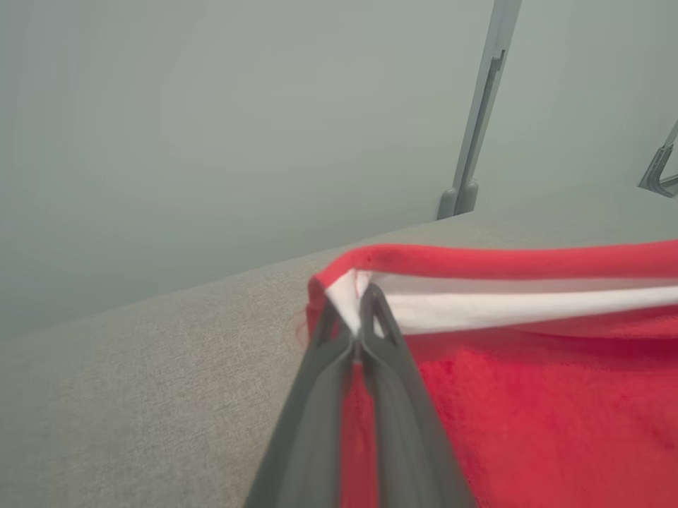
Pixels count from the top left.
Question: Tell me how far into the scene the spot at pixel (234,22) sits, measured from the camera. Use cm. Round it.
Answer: 40

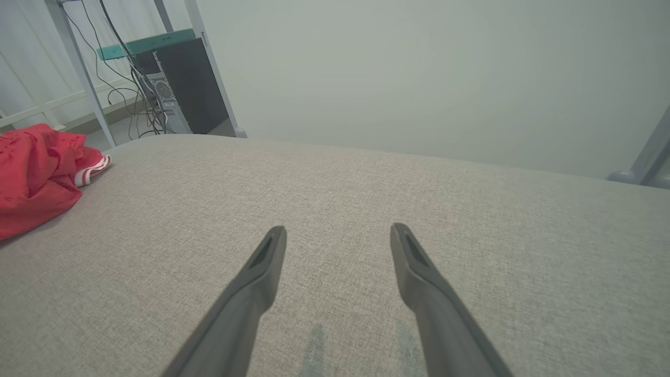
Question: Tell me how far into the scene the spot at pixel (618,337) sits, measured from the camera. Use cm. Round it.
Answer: 13

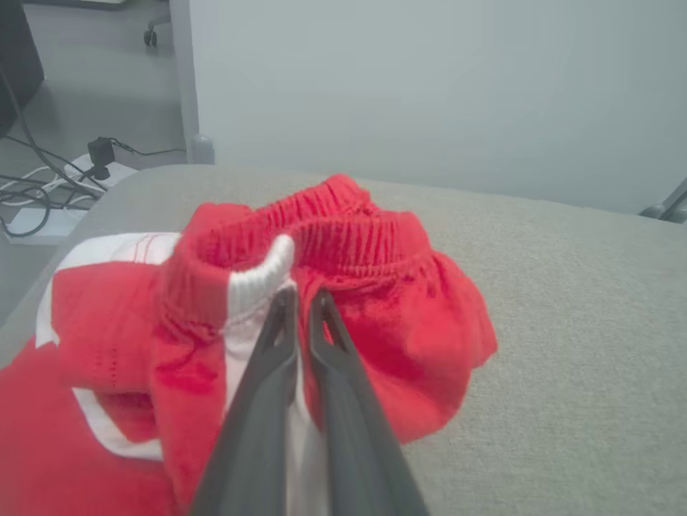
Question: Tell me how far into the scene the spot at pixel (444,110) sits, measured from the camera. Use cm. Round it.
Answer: 60

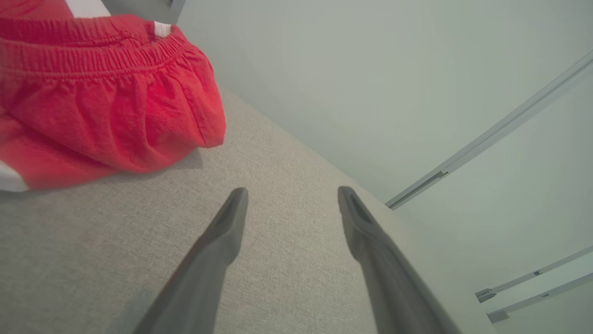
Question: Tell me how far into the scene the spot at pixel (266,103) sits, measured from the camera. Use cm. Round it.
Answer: 72

